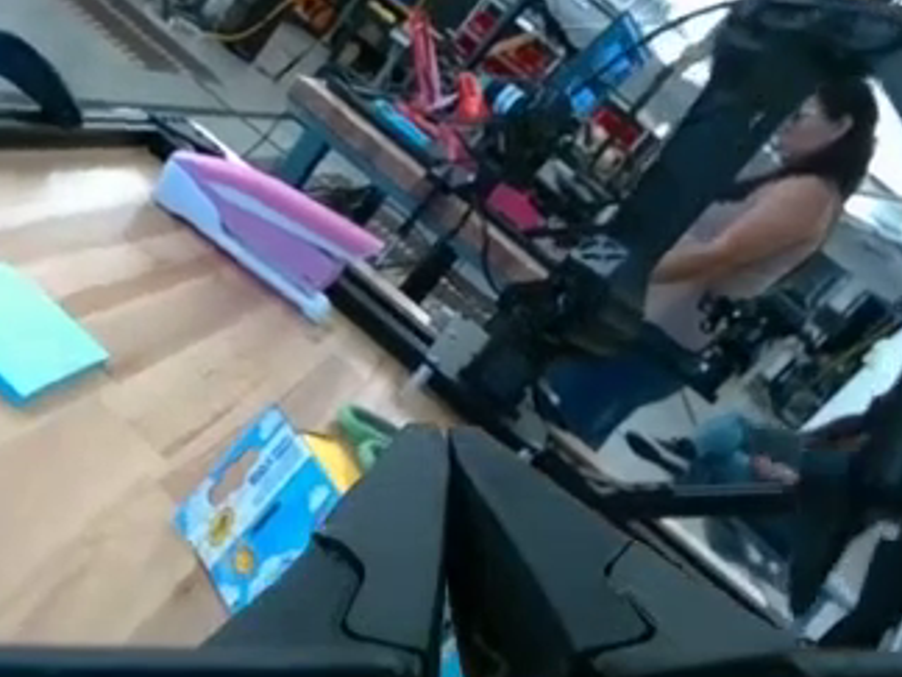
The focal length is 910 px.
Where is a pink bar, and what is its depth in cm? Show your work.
Position in the image: (274, 224)
Edges: (175, 153), (338, 274)
Size in the image = √((338 − 175)² + (274 − 153)²) = 203 px
Real size ≈ 16.0 cm
Distance = focal length × real size / size in the image = 910 × 16.0 / 203 = 71.7 cm
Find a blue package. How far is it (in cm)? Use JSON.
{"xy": [260, 491], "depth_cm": 38.7}
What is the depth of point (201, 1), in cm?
452.3
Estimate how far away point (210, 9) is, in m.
4.53
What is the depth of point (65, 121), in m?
0.68
